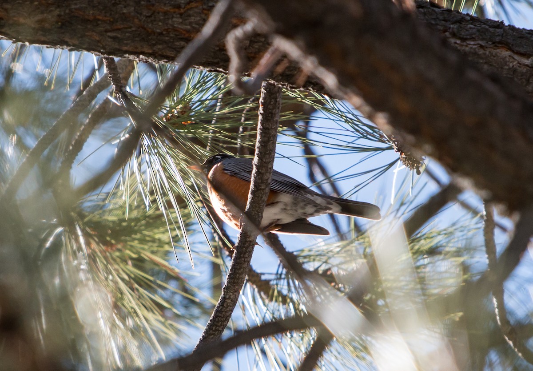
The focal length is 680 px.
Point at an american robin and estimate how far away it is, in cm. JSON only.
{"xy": [279, 200], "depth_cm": 81.5}
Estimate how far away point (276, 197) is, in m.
0.816
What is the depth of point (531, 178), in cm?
42.8
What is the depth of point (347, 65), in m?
0.414
